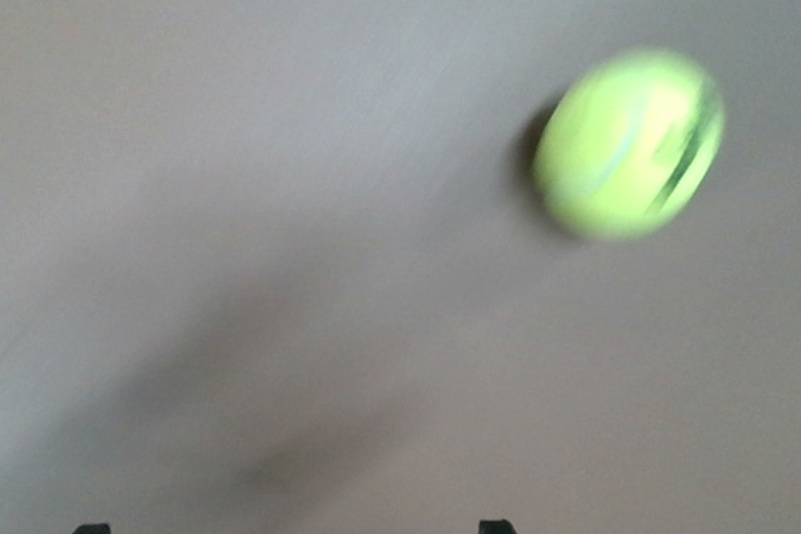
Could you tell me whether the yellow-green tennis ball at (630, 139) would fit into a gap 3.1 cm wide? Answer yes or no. no
